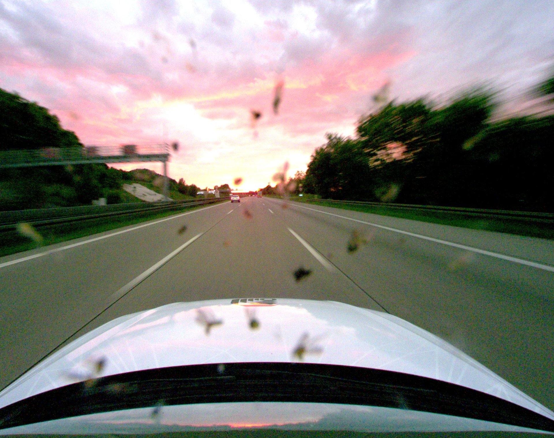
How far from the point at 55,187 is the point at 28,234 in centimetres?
5284

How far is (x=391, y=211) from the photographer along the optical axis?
19868mm

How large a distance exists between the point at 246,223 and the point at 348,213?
9.49 m

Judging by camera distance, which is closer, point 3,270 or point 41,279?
point 41,279

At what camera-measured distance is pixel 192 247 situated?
8295 millimetres

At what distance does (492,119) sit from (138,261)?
19.8 m

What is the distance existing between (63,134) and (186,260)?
8267 cm

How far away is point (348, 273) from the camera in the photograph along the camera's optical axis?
568 cm

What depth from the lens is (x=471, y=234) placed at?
10395 mm

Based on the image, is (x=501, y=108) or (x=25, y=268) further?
(x=501, y=108)

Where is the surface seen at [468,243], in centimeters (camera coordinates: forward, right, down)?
(858, 533, 64)

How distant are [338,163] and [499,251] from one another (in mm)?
33664

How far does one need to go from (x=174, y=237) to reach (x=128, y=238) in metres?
1.82

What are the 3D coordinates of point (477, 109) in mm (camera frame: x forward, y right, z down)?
(18161, 12348, -6752)

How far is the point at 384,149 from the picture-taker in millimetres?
26084

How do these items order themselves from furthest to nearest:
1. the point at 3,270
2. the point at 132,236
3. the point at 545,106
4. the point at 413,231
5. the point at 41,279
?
the point at 545,106, the point at 413,231, the point at 132,236, the point at 3,270, the point at 41,279

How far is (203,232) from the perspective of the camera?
1167 centimetres

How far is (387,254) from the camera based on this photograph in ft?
24.0

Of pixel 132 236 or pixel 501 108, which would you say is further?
pixel 501 108

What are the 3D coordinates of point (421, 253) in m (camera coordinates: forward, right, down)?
(7.38, 3.49, 0.81)

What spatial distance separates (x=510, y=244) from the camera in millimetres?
8367

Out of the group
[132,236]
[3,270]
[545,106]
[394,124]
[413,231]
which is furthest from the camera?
[394,124]

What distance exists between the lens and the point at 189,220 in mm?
17247
